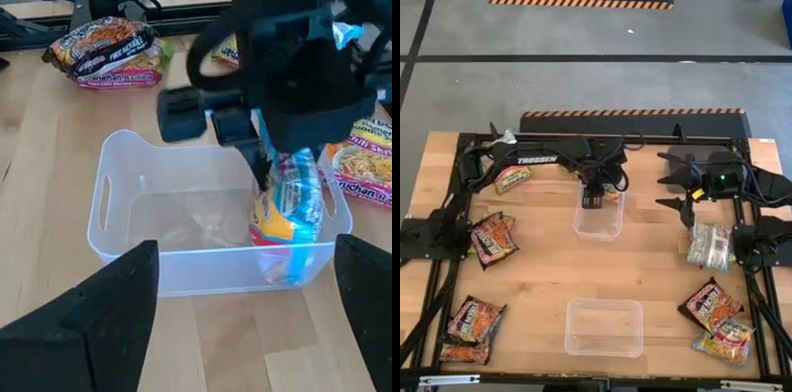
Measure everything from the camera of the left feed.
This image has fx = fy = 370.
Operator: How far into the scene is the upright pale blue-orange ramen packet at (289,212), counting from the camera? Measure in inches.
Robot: 10.6 inches
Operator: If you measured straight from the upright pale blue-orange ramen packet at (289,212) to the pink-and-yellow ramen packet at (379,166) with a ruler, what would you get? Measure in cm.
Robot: 15.7 centimetres
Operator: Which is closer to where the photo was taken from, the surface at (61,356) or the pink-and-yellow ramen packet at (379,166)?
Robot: the surface at (61,356)
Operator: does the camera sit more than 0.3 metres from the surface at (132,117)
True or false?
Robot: true
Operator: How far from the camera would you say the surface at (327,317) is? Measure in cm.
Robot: 30.3 centimetres
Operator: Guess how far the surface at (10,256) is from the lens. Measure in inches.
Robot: 13.9 inches
